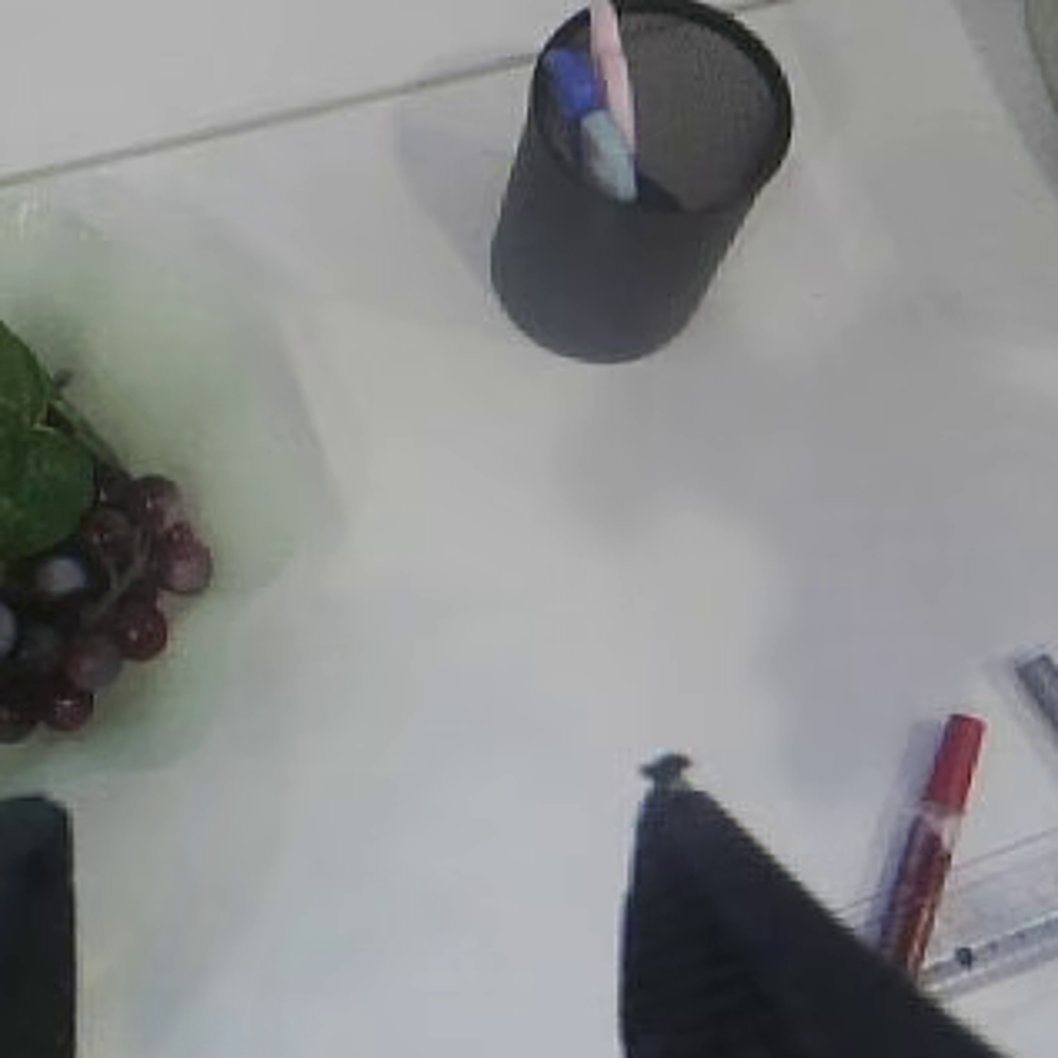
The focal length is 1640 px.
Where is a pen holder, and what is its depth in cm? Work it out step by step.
Pixel: (599, 275)
Edges: (600, 359), (686, 2)
Size in the image = sqrt((686 - 600)**2 + (359 - 2)**2) = 367 px
Actual size ~ 12.4 cm
Depth = focal length * actual size / size in the image = 1640 * 12.4 / 367 = 55.4 cm
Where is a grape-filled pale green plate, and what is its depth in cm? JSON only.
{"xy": [131, 298], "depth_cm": 54.9}
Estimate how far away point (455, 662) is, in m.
0.548
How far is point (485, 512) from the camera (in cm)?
56.9
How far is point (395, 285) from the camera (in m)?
0.601
